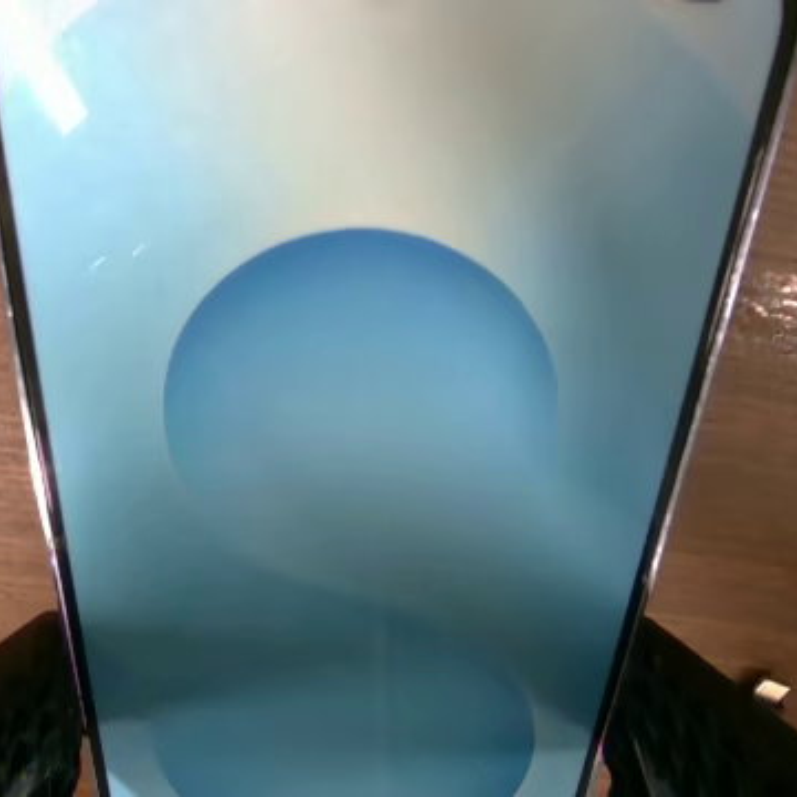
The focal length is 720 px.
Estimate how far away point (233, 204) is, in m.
0.065
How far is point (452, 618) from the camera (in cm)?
8.3
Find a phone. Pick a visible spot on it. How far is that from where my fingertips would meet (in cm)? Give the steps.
Where the fingertips would meet: pixel (340, 655), depth ≈ 9.5 cm
Phone: pixel (373, 213), depth ≈ 6.5 cm
Forward = object depth - fingertip depth = 6.5 - 9.5 = -3.0 cm
Right of the fingertips ≈ 0.3 cm
Down from the fingertips ≈ -5.1 cm
Straight-line distance = √(forward² + right² + down²) = √((-3.0)² + 0.3² + (-5.1)²) = 5.9 cm
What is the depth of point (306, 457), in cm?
7.5
